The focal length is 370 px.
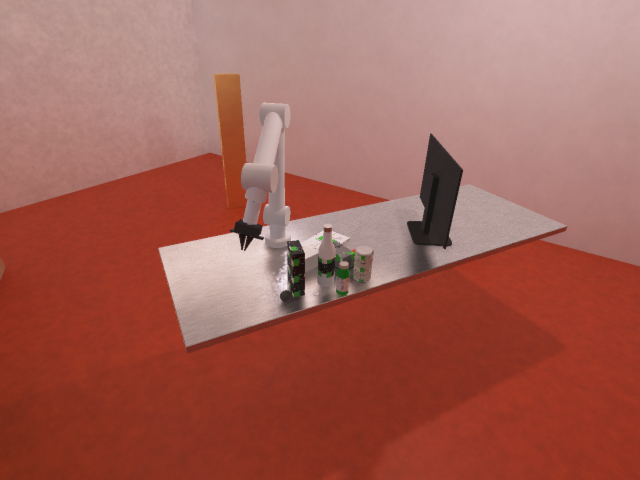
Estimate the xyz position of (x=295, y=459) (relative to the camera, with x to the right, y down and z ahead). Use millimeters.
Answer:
(-101, 904, 1534)

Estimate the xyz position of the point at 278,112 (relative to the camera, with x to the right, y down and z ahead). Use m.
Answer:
(-0.148, -0.455, 1.328)

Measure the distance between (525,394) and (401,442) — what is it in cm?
70.9

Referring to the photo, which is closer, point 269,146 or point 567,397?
point 269,146

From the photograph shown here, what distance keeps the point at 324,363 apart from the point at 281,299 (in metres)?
0.880

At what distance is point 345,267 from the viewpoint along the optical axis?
125.0 centimetres

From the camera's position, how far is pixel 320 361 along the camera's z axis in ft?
6.530

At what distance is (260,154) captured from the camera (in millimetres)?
1178

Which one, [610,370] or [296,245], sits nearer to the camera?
[296,245]

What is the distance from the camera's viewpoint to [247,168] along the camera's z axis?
1123 mm

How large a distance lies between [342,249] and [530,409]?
1.237 m

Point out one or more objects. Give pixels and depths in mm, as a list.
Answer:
- can (363, 263): 1322 mm
- monitor (437, 197): 1569 mm
- bottle (326, 258): 1279 mm

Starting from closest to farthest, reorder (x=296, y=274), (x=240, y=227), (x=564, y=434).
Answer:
(x=240, y=227)
(x=296, y=274)
(x=564, y=434)

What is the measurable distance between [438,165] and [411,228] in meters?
0.313

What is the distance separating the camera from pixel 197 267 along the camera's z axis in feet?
4.683

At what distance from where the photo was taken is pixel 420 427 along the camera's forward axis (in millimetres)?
1671

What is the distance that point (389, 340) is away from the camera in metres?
2.137

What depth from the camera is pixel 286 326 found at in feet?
7.279
